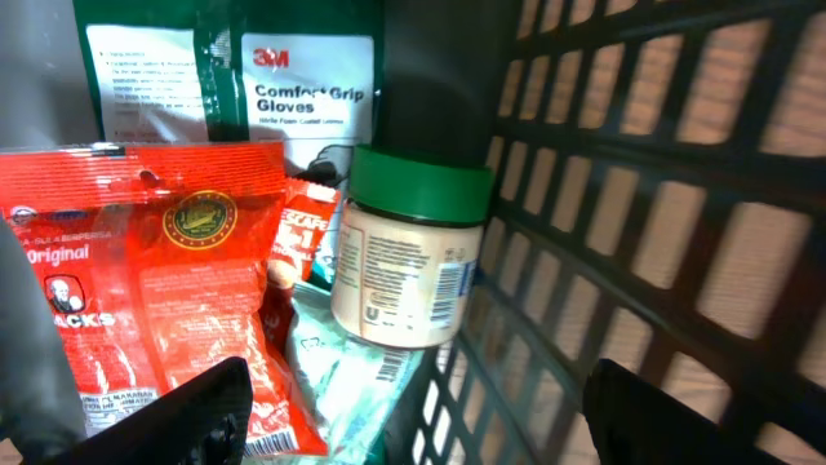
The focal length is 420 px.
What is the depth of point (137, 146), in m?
0.180
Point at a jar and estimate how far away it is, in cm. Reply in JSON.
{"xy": [407, 252], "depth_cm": 17.8}
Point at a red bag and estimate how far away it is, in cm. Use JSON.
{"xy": [142, 284], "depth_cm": 17.5}
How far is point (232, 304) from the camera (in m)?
0.182
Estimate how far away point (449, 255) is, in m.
0.182
